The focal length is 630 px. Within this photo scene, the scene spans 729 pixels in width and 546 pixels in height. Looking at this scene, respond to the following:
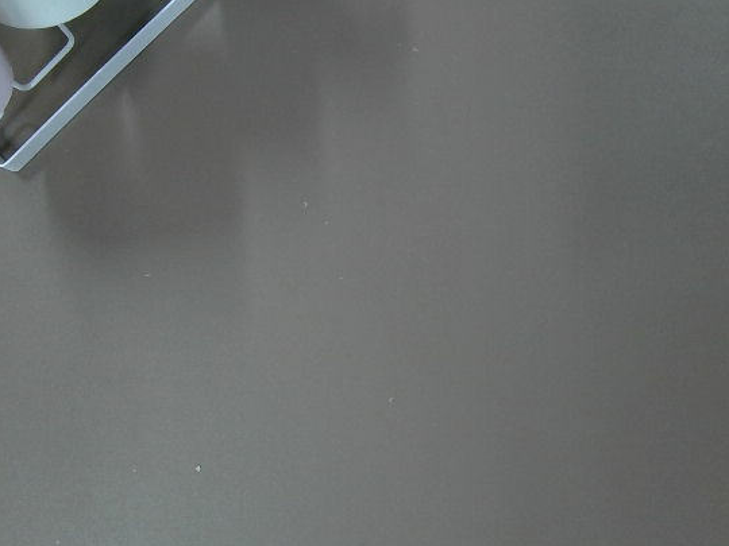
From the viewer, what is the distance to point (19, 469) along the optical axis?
0.364m

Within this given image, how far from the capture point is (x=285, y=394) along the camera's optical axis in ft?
1.180

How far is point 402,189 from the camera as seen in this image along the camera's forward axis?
0.364 m

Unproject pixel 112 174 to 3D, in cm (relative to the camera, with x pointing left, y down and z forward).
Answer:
(15.1, -5.9, 37.3)

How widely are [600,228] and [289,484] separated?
0.228 meters

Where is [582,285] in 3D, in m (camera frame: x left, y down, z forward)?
(-0.122, 0.007, 0.356)

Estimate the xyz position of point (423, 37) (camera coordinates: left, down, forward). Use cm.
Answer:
(-3.4, -13.9, 37.0)

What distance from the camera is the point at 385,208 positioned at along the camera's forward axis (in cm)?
36.4

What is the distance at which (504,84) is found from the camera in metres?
0.366

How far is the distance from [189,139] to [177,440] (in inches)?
6.99

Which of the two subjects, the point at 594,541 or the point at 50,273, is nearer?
the point at 594,541

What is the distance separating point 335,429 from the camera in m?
0.357

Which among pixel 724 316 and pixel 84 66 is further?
pixel 84 66

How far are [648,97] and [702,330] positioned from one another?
0.441ft

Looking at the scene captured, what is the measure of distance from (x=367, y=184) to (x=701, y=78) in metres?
0.197

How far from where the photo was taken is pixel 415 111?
0.367 metres

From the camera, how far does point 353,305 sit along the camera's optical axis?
1.186 ft

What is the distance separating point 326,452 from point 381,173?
6.44 inches

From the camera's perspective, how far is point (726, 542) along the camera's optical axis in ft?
1.128

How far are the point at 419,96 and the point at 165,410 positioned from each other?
0.773 feet
